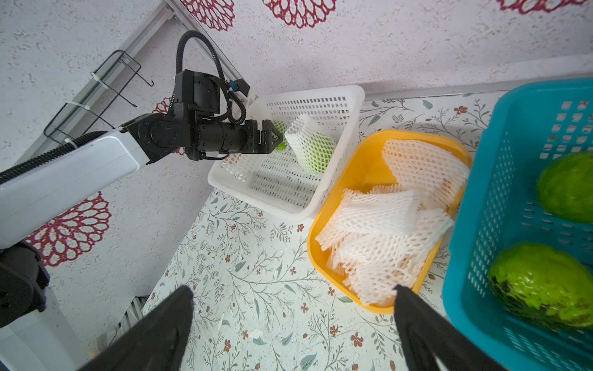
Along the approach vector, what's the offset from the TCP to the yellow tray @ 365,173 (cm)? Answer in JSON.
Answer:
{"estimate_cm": 29.6}
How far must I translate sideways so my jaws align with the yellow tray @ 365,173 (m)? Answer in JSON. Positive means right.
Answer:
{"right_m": 0.132}
